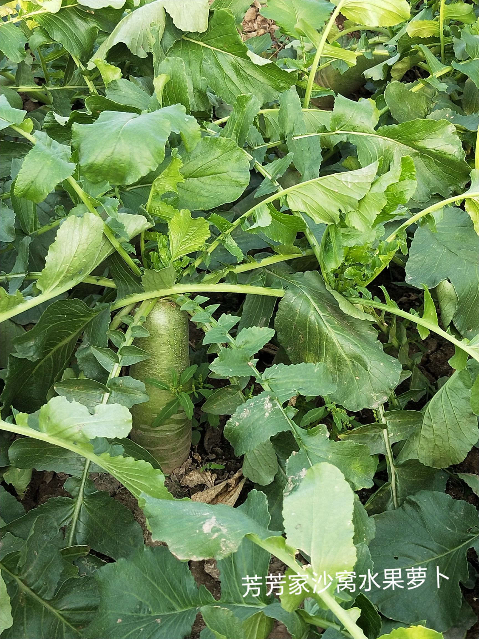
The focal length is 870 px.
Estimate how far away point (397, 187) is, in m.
0.727
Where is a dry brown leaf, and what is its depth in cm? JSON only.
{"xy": [222, 491], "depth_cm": 85.0}
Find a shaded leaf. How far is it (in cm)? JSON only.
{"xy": [334, 342], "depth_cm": 79.1}
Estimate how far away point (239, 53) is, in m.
0.847
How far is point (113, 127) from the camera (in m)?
0.698
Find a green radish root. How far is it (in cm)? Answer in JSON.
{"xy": [162, 369], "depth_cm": 81.9}
